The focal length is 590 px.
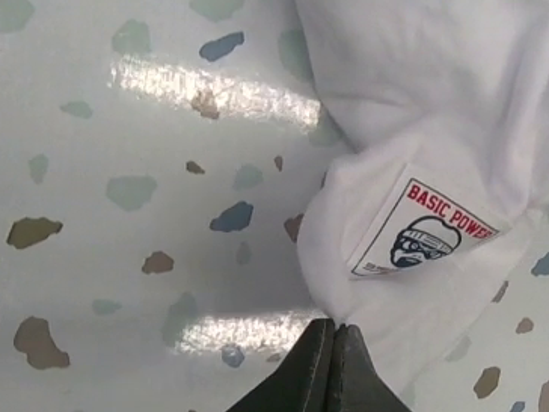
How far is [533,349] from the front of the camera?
0.256 m

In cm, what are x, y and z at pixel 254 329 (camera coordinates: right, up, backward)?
(-0.7, -4.5, -21.5)

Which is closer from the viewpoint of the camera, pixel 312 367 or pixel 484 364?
pixel 312 367

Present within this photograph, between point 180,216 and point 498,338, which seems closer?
point 180,216

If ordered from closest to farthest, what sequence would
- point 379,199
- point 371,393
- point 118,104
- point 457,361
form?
point 371,393
point 379,199
point 118,104
point 457,361

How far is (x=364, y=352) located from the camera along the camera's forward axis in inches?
4.63

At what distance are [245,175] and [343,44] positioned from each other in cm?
6.1

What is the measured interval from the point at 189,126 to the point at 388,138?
0.071 meters

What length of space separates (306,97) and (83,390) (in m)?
0.124

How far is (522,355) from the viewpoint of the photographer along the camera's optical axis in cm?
25.4

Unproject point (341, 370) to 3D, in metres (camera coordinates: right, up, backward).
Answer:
(0.012, -0.030, -0.106)

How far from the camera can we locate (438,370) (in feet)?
0.788

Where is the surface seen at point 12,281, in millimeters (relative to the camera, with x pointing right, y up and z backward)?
(-78, -23, -191)

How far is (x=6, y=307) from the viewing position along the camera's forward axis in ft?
0.626

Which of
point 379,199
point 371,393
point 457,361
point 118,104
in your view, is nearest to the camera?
point 371,393

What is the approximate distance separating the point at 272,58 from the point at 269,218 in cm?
5.6

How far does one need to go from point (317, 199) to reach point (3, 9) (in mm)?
107

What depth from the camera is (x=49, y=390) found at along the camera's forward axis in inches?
7.72

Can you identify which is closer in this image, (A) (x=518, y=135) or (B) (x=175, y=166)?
(A) (x=518, y=135)

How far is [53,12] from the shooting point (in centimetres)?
18.8

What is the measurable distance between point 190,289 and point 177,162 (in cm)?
4.3

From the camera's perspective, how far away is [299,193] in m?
0.216

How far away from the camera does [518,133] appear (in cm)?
17.1
